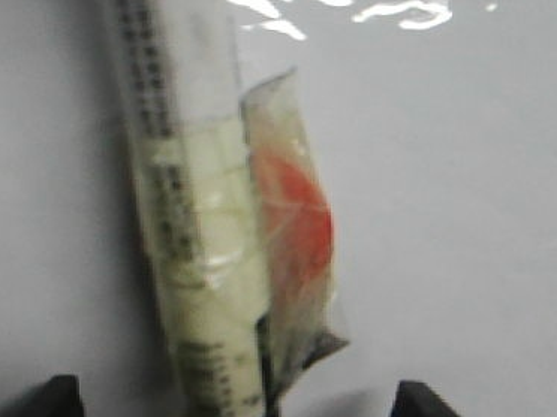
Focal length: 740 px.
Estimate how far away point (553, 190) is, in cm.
12.3
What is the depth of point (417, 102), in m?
0.114
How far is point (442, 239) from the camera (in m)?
0.123
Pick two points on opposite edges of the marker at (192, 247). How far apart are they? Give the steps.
True size ≈ 1.6 cm
Edges: (148, 256), (263, 235)
Size in the image = √((263 - 148)² + (256 - 235)²) = 117 px
